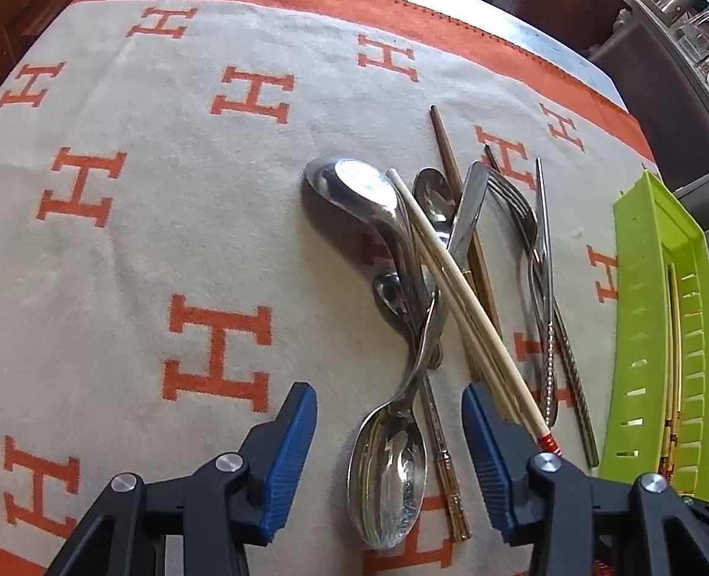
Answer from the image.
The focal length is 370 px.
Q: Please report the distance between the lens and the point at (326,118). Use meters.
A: 0.203
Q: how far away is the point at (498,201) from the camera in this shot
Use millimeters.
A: 222
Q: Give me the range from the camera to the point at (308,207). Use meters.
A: 0.182
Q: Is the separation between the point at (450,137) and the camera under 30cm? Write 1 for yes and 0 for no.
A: 1
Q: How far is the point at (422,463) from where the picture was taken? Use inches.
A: 5.7
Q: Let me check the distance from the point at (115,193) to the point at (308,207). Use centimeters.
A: 10.1
